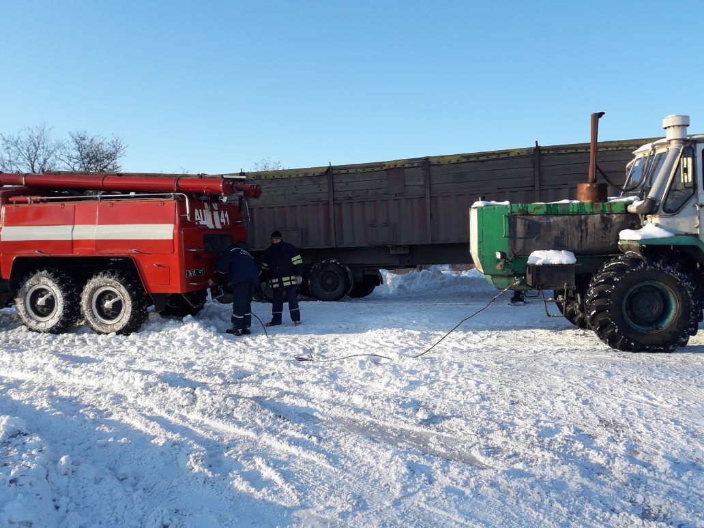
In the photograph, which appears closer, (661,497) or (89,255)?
(661,497)

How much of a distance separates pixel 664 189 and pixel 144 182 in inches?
284

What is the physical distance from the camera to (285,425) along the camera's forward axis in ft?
13.7

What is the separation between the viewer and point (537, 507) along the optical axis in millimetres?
2951

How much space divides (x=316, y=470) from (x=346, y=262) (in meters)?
8.97

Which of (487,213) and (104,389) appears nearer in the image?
(104,389)

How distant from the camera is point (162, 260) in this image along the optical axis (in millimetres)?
7496

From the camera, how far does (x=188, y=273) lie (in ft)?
24.7

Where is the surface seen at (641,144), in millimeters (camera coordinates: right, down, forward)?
(5736, -2371, 10258)

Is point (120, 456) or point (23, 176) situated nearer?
point (120, 456)

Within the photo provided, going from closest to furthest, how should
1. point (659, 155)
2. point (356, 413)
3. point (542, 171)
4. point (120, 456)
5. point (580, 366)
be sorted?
point (120, 456), point (356, 413), point (580, 366), point (659, 155), point (542, 171)

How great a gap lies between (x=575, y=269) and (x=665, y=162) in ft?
5.47

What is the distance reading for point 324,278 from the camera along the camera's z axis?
1207 centimetres

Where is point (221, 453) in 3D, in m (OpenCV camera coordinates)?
(-0.92, 1.34, 3.66)

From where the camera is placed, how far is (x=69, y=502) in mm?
3002

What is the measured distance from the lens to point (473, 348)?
6.48 meters

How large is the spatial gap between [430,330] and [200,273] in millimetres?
3563

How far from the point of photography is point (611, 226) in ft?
22.1

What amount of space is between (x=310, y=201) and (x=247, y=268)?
470 centimetres

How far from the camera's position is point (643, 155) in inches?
277

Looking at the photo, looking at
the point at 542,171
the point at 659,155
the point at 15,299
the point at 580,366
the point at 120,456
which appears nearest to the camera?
the point at 120,456

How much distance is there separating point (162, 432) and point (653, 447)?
359 cm

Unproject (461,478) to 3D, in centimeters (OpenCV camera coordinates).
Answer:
(69, 136, 329)
